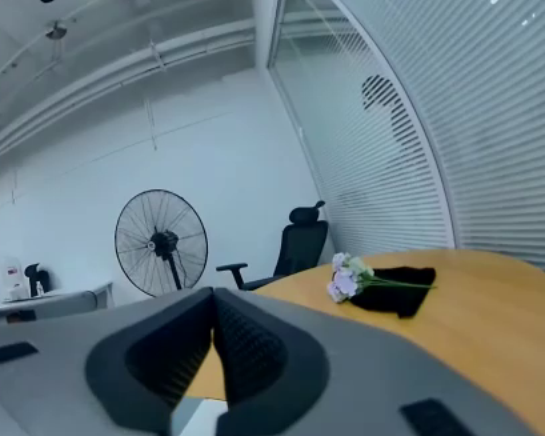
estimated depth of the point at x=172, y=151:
177.3 cm
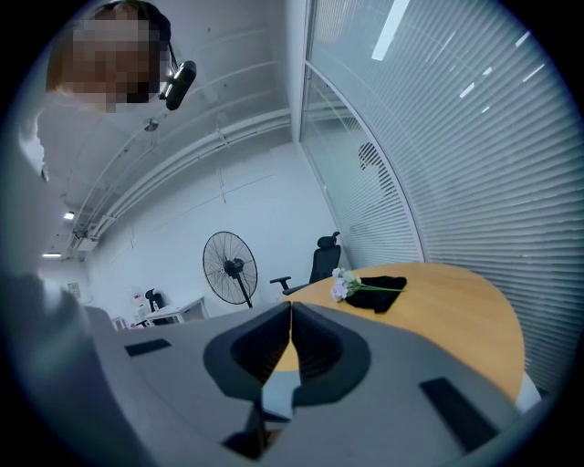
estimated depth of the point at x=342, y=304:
53.2 cm
